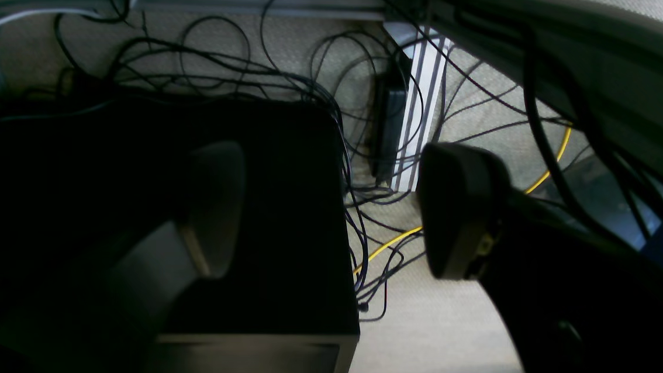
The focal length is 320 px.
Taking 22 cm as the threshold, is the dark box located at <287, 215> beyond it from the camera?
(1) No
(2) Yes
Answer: (2)
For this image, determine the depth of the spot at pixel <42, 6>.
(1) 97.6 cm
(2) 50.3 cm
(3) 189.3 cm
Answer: (2)
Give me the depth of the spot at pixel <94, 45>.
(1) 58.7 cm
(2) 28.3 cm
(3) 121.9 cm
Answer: (1)
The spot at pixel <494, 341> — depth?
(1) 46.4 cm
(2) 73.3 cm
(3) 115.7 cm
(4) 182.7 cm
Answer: (3)
